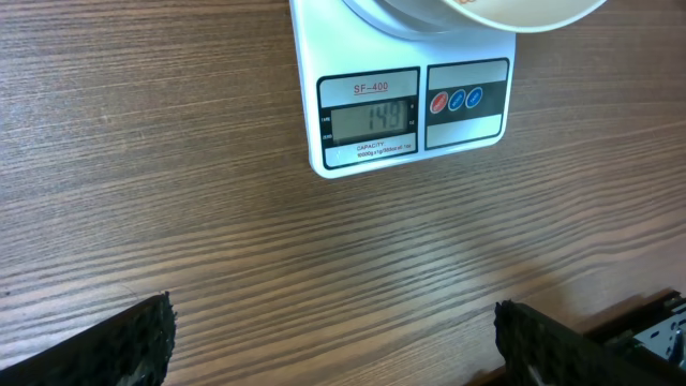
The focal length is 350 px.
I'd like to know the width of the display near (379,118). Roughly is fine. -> ~0.02 m
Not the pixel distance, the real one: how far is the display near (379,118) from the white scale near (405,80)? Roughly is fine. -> ~0.03 m
